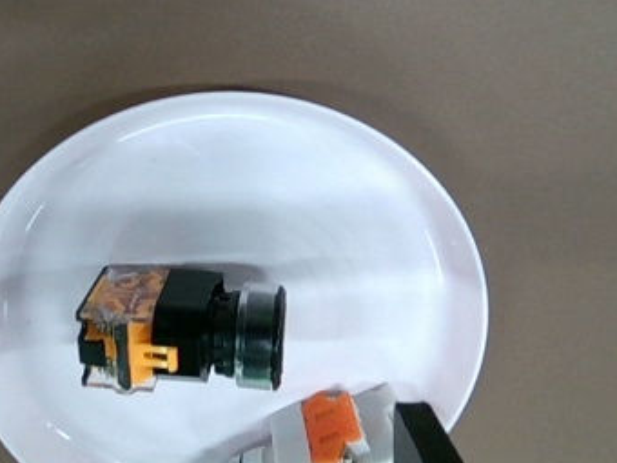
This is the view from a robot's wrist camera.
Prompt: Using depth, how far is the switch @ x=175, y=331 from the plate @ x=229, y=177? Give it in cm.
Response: 5.5 cm

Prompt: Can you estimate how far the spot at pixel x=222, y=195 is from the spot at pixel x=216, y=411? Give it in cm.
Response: 9.2 cm

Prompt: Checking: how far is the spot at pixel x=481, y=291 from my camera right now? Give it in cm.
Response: 25.2 cm

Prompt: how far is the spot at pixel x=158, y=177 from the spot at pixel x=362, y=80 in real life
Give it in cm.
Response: 7.6 cm

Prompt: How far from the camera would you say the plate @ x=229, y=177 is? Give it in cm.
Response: 23.8 cm

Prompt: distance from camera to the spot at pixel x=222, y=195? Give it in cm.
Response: 24.2 cm

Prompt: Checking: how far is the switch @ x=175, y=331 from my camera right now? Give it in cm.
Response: 22.3 cm

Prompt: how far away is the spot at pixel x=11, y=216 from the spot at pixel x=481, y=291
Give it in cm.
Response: 16.1 cm

